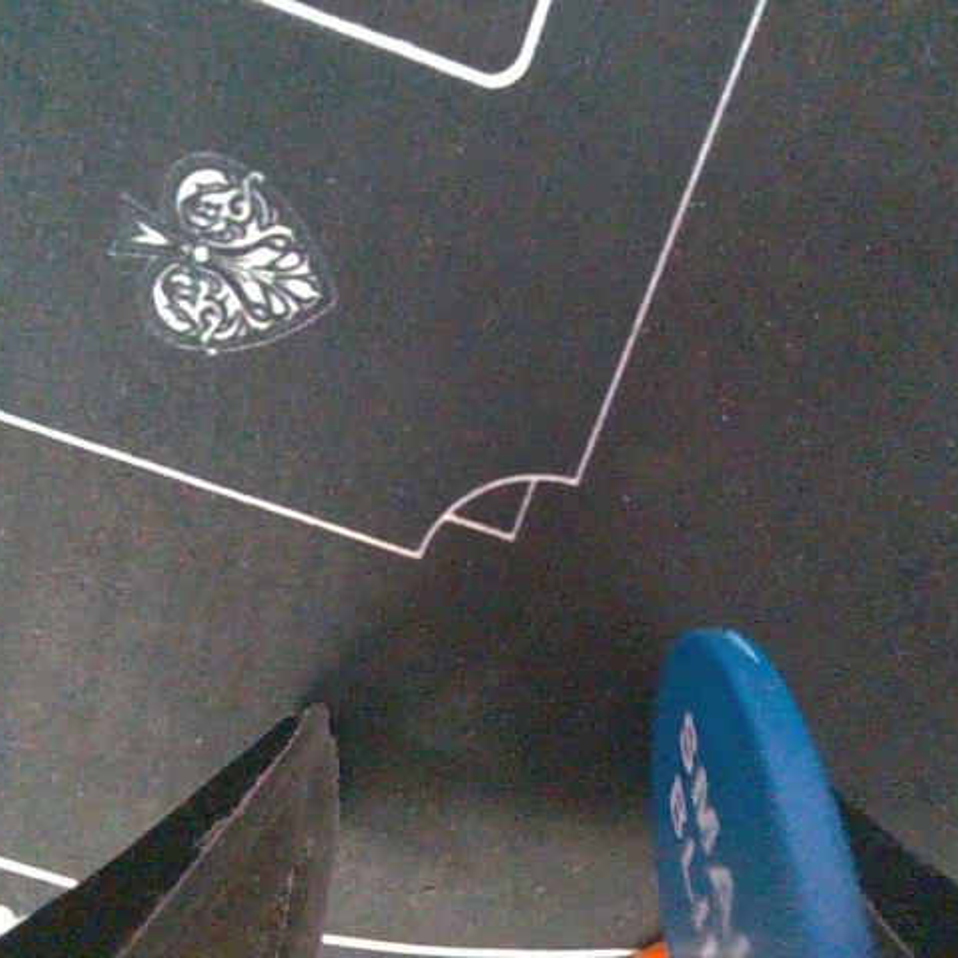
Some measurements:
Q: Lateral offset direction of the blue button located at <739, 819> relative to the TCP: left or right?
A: For the blue button located at <739, 819>, it's right.
